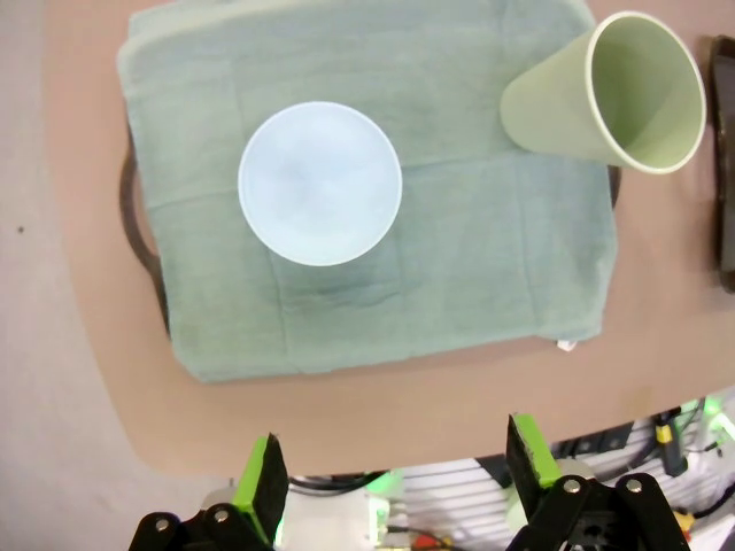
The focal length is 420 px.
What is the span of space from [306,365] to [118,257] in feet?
0.633

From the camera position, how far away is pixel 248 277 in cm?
33.2

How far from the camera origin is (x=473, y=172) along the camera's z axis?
1.072ft

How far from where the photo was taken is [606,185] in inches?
12.73

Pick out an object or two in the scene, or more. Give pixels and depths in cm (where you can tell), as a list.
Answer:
- green tumbler (609, 96)
- mat (459, 264): 34.9 cm
- blue bowl (319, 185): 29.2 cm

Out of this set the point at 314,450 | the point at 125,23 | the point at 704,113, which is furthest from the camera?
the point at 314,450

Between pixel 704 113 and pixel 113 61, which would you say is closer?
pixel 704 113

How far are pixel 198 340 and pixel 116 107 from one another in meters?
0.213

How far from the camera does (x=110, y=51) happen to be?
269 mm

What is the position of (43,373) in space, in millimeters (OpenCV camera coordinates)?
(-1174, 329, 1190)

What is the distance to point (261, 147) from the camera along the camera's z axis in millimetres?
274

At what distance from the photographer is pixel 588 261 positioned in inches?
13.79

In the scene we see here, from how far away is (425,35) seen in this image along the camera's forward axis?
0.934 feet

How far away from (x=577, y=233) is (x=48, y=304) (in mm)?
1472

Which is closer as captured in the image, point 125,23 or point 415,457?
point 125,23

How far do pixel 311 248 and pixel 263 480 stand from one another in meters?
0.203

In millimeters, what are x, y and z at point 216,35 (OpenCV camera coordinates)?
(-116, -198, 276)

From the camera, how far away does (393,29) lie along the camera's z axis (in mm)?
281
